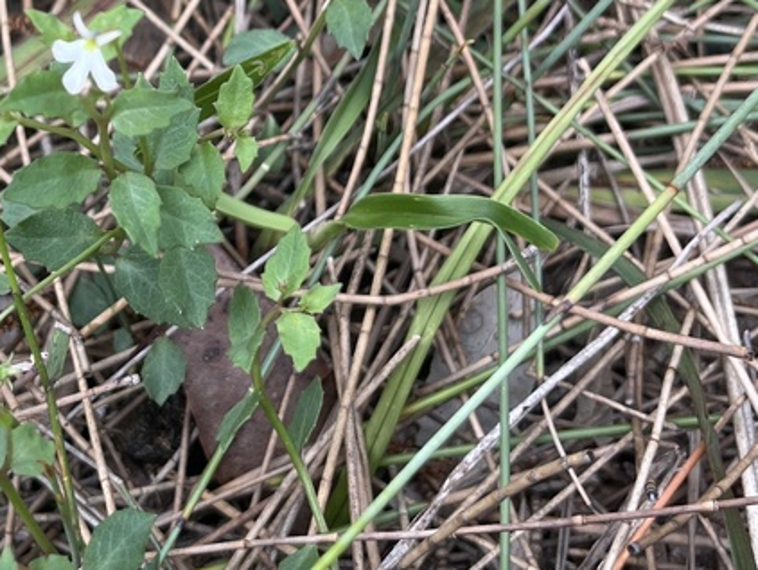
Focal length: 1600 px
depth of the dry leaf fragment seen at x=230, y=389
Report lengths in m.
0.327 metres, roughly.
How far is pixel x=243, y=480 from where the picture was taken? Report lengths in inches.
Estimated at 12.6 inches.
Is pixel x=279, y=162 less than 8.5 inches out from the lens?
No.
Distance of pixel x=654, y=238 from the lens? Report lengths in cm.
It's 34.3 centimetres away.
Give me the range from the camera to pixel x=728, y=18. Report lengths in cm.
The depth is 37.5 centimetres.
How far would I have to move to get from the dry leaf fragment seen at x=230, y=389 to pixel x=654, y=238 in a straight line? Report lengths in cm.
Just about 9.7 centimetres.
